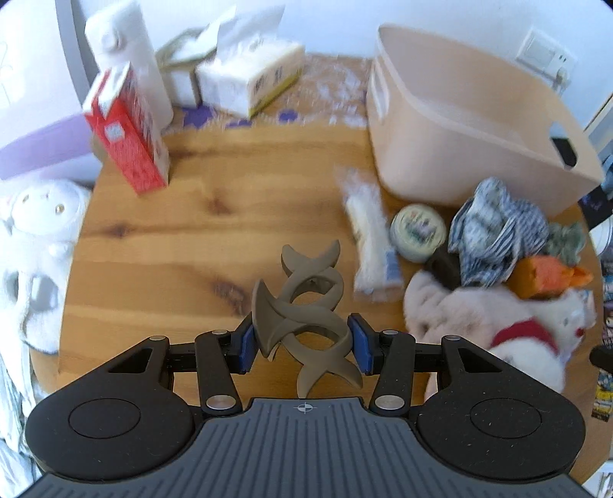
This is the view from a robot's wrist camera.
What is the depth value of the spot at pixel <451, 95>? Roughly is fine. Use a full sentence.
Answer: In camera coordinates, the spot at pixel <451, 95> has a depth of 0.33m.
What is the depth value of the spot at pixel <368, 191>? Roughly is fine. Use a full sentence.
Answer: In camera coordinates, the spot at pixel <368, 191> has a depth of 0.26m.
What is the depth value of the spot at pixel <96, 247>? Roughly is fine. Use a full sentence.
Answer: In camera coordinates, the spot at pixel <96, 247> has a depth of 0.25m.
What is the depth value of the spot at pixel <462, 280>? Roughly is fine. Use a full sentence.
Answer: In camera coordinates, the spot at pixel <462, 280> has a depth of 0.21m.
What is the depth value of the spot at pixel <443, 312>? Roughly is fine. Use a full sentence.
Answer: In camera coordinates, the spot at pixel <443, 312> has a depth of 0.18m.
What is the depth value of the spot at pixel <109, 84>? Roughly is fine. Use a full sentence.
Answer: In camera coordinates, the spot at pixel <109, 84> has a depth of 0.17m.
